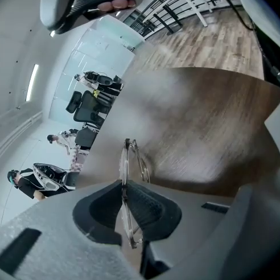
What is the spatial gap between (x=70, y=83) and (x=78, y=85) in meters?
0.322

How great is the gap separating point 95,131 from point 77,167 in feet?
2.920

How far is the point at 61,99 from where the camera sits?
244.9cm

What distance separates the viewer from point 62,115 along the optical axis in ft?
9.175

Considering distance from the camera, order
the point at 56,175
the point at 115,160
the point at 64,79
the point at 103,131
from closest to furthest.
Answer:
the point at 115,160, the point at 103,131, the point at 56,175, the point at 64,79

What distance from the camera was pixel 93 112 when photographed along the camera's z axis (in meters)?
1.251

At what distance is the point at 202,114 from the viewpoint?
0.098 meters

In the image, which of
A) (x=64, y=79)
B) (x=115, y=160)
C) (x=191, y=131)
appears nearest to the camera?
(x=191, y=131)

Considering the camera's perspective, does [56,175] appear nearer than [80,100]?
Yes

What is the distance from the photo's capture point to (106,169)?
21.9cm

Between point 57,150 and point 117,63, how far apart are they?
413.8 centimetres

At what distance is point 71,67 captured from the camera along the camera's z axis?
6.722 feet

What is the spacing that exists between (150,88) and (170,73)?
0.187 feet

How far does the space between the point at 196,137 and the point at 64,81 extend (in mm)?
4300

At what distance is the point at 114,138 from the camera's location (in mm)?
243

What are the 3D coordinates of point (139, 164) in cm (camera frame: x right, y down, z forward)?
(0.0, 4.3, 14.9)

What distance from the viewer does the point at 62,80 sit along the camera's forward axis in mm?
2115

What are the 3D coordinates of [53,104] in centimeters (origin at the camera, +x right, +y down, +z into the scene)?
(-354.9, -153.1, 235.1)

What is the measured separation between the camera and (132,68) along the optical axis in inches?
104.84

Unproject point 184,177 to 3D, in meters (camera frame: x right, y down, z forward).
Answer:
(0.053, 0.043, 0.093)

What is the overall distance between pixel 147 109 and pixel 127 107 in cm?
9.4

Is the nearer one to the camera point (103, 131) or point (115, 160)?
point (115, 160)

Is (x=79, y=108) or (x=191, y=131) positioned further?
(x=79, y=108)
